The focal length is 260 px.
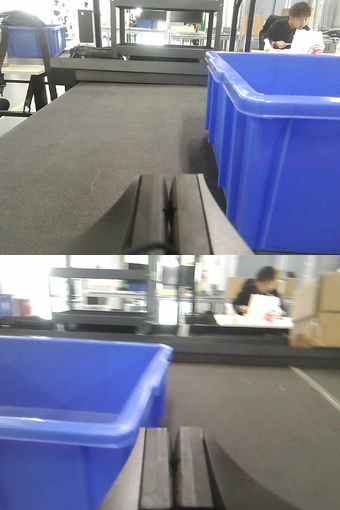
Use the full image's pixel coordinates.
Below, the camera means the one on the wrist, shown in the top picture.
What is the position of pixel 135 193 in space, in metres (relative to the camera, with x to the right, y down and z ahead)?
(-0.009, 0.027, 0.091)

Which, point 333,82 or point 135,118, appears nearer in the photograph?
point 333,82

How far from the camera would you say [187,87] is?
94.9 centimetres

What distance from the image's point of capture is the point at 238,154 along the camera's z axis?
272 millimetres

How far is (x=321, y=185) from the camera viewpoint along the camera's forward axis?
0.829 feet

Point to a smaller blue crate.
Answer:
[37, 39]

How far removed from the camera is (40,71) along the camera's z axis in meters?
1.297

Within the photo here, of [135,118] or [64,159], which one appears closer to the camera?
[64,159]

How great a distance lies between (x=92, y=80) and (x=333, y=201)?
87.6 cm

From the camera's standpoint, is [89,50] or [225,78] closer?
[225,78]

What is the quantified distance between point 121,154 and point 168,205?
0.409 metres

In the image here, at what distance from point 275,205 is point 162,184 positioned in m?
0.212

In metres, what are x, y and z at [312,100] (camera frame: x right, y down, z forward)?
(0.125, -0.012, 0.219)

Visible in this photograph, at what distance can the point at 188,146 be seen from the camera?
527 mm

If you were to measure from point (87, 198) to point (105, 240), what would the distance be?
322 millimetres

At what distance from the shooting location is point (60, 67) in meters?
0.952

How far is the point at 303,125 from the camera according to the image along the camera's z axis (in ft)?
0.747

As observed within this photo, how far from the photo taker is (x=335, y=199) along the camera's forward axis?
0.258 m
